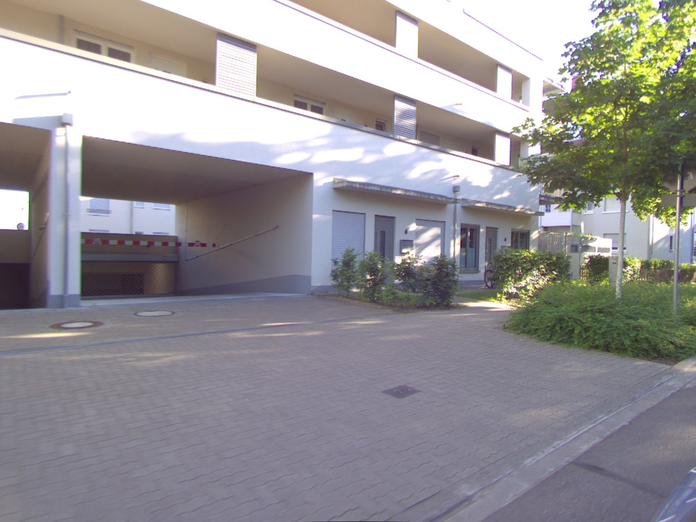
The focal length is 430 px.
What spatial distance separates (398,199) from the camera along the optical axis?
15266mm

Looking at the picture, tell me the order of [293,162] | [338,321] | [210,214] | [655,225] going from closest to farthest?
[338,321] < [293,162] < [210,214] < [655,225]

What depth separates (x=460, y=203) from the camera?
57.3 feet

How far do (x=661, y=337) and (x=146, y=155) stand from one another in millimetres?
12030

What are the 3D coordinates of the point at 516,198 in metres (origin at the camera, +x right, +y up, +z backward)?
(7.85, 2.82, -19.96)

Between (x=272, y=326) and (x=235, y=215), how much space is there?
10.7 m

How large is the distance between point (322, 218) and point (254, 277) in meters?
4.43

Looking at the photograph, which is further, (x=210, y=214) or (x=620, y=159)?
(x=210, y=214)

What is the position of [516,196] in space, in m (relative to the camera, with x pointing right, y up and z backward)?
(7.87, 2.88, -19.98)

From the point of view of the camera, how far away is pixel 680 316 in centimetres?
819

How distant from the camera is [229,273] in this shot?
18.2 m

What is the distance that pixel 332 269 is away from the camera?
1350 cm

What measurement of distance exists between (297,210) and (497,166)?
10.0m

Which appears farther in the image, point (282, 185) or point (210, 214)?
point (210, 214)

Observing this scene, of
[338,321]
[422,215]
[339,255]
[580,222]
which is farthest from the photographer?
[580,222]

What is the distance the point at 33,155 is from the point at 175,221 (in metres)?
12.0

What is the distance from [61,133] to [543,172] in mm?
10079

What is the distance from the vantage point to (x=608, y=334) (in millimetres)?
6914

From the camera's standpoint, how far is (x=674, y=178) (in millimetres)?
7642

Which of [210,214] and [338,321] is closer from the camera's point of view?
[338,321]

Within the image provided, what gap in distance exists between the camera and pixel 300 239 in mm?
13739

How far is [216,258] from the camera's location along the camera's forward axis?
19.3 meters

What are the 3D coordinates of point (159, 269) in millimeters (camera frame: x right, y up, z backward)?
(-11573, -479, -26853)
